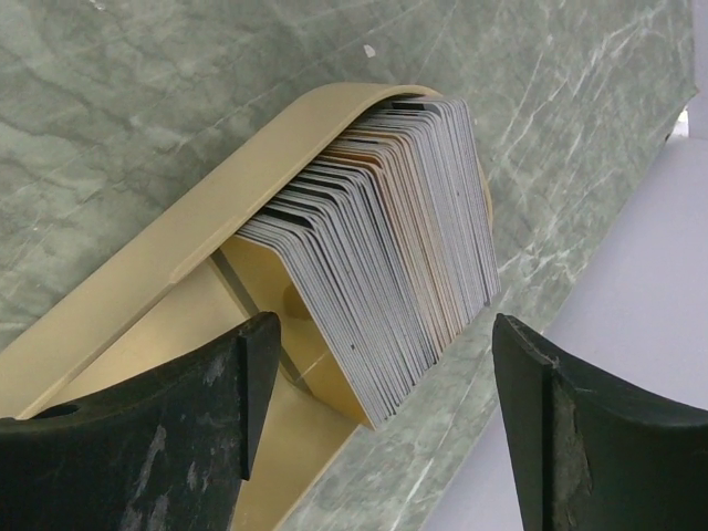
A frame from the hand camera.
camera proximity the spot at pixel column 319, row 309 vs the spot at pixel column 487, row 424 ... The spot at pixel column 319, row 309
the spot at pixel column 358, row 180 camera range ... 5 inches
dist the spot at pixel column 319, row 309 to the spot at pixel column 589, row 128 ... 10 inches
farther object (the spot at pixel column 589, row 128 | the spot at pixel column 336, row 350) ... The spot at pixel column 589, row 128
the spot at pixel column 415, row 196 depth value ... 6 inches
